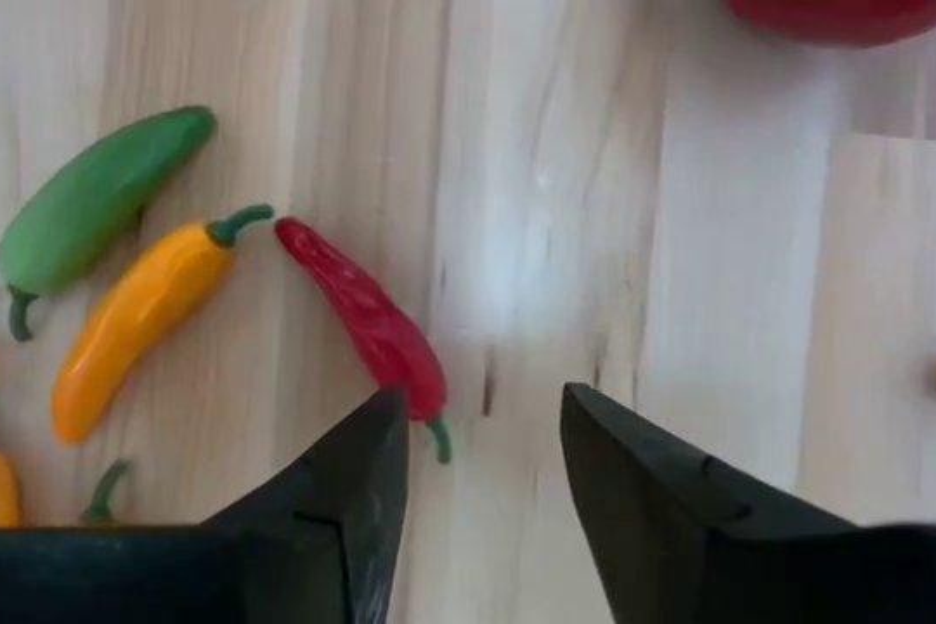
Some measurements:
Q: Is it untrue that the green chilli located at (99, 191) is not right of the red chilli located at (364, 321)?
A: No.
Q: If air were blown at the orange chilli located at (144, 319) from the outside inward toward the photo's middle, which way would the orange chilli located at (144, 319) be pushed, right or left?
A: Right.
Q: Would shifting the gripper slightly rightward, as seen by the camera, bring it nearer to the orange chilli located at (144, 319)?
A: No.
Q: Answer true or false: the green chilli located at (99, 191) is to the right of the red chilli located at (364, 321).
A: False.
